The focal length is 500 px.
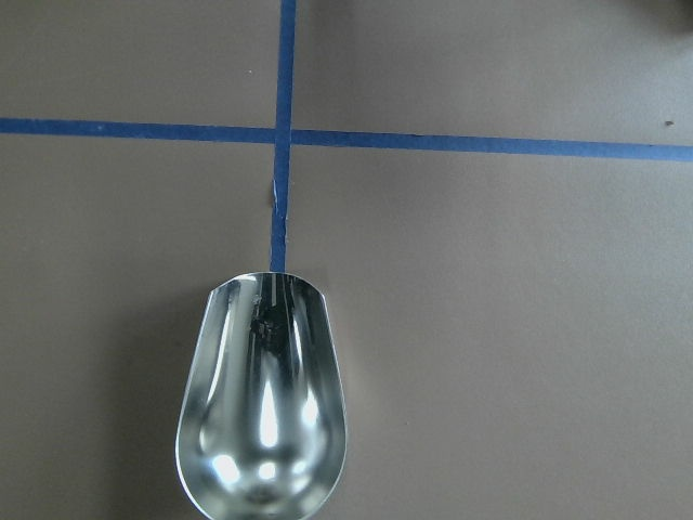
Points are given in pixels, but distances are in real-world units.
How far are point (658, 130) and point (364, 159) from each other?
20.0 cm

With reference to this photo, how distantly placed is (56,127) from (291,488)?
0.893 feet

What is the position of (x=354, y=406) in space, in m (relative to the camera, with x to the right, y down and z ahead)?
(0.004, 0.097, 0.329)

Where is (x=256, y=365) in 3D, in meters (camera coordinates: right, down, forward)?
(-0.056, 0.066, 0.306)

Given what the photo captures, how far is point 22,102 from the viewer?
32.3 cm

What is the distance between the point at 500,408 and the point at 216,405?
0.183 m

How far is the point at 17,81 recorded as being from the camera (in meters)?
0.323

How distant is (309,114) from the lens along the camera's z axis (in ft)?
1.080

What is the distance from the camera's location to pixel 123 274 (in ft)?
1.065

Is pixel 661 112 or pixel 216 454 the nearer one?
pixel 216 454

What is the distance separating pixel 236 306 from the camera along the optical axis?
31.2 cm

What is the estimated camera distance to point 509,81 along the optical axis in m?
0.334

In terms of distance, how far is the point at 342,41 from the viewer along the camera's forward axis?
0.330 metres

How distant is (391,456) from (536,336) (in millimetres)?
125

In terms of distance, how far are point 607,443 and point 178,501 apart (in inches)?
11.25

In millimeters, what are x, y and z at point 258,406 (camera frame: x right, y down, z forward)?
(-54, 90, 303)

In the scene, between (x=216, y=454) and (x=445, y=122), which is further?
(x=445, y=122)

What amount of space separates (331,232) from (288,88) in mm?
99

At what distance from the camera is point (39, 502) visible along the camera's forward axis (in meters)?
0.321

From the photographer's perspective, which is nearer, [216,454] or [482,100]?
[216,454]

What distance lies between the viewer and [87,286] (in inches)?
12.74
